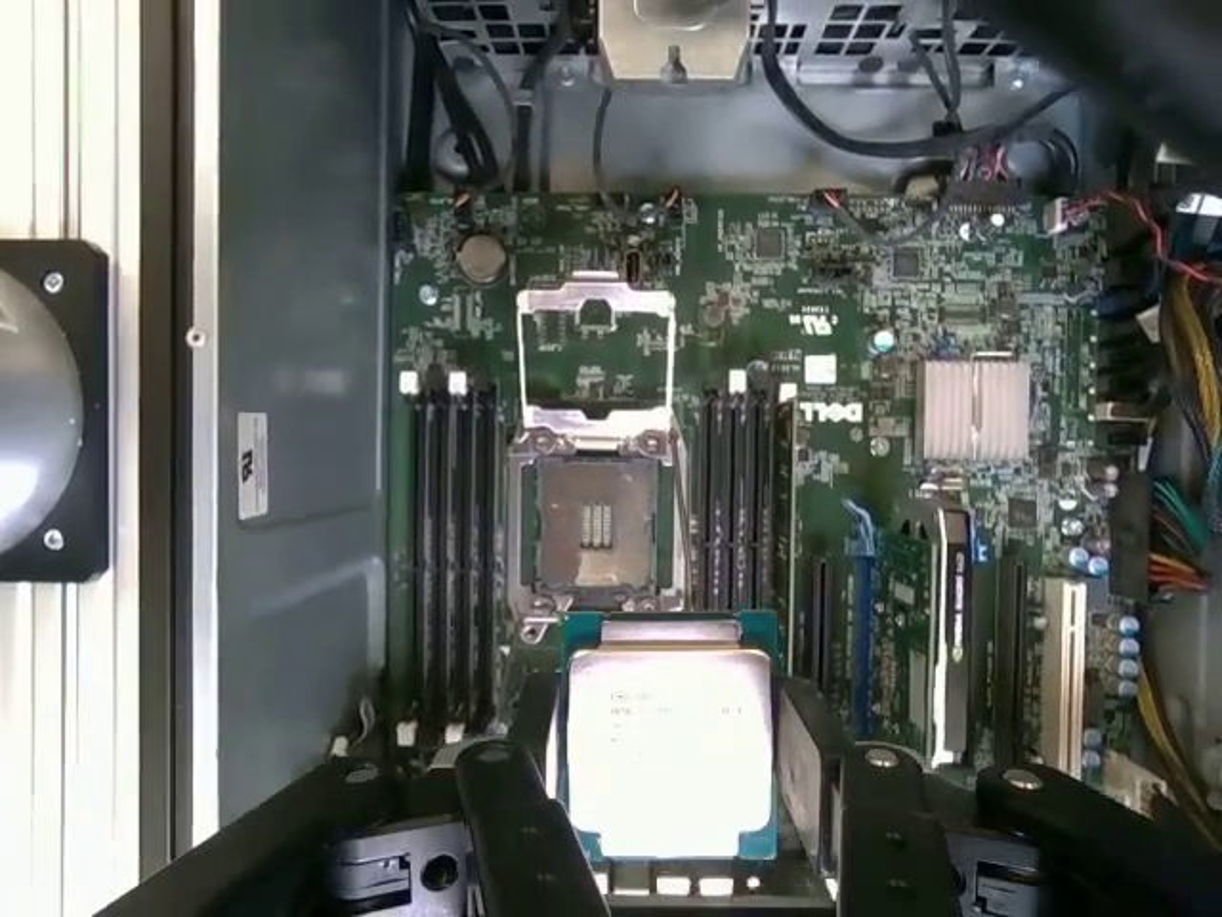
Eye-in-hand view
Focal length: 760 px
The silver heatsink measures 4.8 cm across.
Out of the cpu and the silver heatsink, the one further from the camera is the silver heatsink.
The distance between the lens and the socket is 32.2 cm.
